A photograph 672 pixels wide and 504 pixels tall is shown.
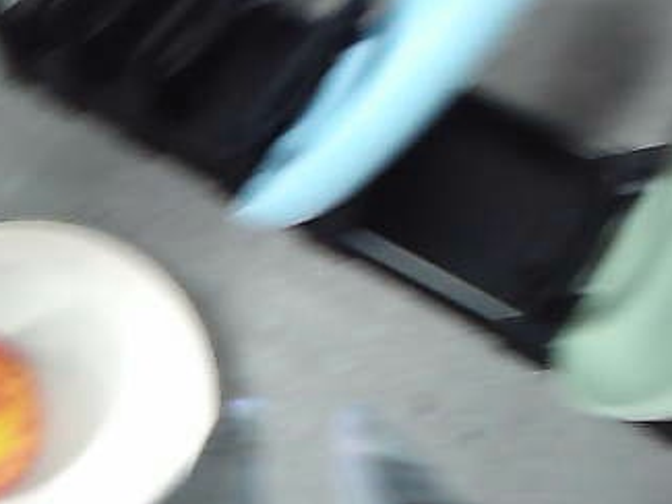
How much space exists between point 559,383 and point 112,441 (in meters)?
0.207

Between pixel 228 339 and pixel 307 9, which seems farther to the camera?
pixel 307 9

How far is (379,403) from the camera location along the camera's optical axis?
1.427ft

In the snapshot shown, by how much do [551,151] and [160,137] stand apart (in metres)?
0.201

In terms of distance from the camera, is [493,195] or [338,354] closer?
[338,354]

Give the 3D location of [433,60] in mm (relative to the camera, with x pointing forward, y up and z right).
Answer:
(312, 64, 32)

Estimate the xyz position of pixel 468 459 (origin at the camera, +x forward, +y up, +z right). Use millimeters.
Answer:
(422, -94, 59)

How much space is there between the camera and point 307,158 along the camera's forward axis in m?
0.332

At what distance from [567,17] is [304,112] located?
0.714 ft

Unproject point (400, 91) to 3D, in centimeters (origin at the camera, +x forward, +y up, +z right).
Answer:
(31.4, 5.4, 2.1)

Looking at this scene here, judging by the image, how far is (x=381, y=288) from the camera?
462 mm

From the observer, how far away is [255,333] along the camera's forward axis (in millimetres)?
452

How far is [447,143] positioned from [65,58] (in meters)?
0.204

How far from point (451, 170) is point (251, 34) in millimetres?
139

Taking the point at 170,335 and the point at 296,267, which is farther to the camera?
the point at 296,267

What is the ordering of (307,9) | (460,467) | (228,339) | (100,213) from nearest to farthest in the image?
(460,467) → (228,339) → (100,213) → (307,9)

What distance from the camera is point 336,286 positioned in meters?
0.463

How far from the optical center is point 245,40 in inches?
20.47

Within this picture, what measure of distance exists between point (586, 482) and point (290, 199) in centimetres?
18.6

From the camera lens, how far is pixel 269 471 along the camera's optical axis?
421 mm

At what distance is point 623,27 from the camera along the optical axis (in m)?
0.532

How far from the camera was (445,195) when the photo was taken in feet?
1.570

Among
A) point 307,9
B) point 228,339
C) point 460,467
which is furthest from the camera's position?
point 307,9
